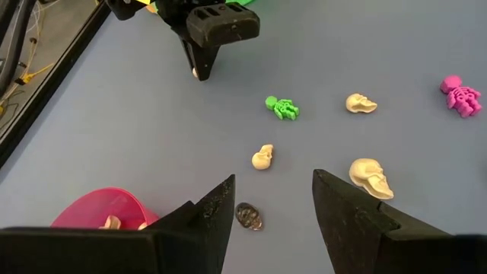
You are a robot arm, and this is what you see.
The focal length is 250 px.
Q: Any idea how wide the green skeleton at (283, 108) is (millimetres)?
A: 19 mm.
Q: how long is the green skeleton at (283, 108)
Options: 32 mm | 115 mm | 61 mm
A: 32 mm
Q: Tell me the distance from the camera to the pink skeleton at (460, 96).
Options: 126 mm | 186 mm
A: 186 mm
